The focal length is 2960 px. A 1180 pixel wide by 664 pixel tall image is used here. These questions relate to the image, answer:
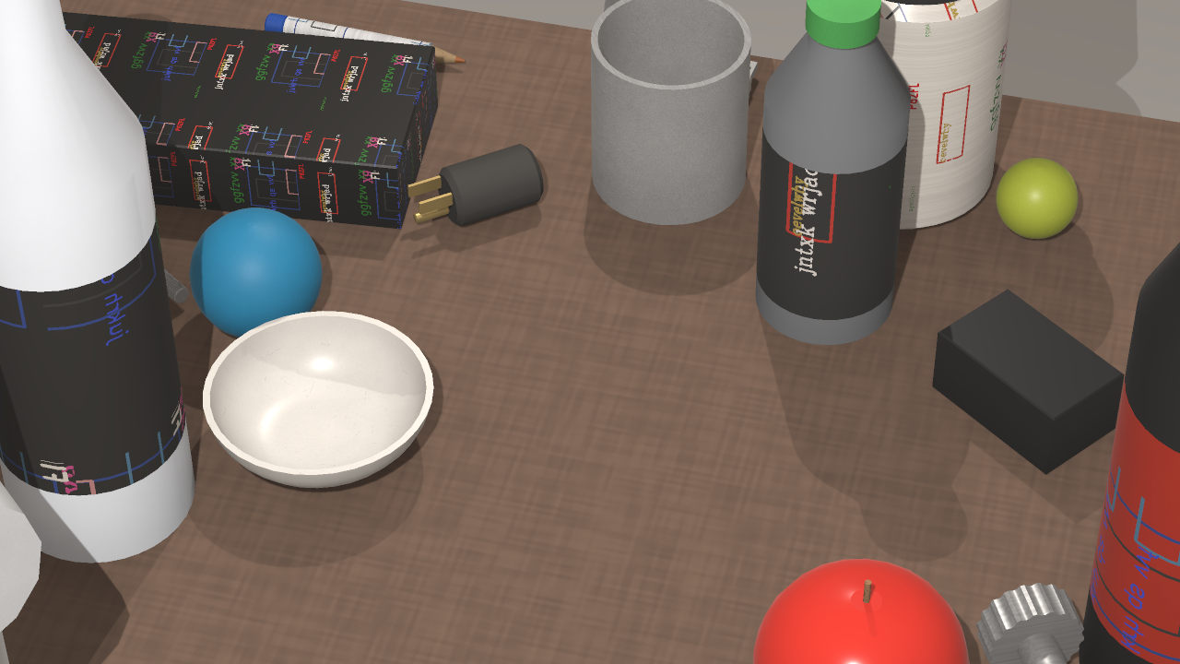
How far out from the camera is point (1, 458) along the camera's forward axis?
1179 mm

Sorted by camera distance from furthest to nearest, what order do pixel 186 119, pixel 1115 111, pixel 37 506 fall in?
pixel 1115 111
pixel 186 119
pixel 37 506

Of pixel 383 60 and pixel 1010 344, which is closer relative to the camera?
pixel 1010 344

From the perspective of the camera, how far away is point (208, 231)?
1.26 m

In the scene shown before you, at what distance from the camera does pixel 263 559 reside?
119.4 centimetres

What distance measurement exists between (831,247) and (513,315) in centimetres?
14.7

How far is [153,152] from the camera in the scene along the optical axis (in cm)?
132.6

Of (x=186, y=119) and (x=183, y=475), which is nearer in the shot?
(x=183, y=475)

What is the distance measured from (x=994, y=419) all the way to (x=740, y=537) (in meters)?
0.12

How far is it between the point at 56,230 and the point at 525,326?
27.7cm

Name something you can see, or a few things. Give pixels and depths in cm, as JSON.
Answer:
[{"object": "block", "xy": [1027, 381], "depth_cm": 121.7}, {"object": "mug", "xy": [669, 127], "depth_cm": 129.7}]

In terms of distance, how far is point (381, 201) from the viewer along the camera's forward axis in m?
1.32

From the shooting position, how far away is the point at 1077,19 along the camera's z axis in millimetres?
2524

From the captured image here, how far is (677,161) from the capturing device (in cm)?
131.1

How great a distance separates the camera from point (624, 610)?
1.17 meters

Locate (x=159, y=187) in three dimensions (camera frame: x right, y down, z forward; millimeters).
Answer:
(-195, -65, 1340)

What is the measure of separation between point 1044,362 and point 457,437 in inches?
9.69

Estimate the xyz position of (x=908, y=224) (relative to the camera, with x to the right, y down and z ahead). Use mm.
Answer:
(142, -48, 1324)
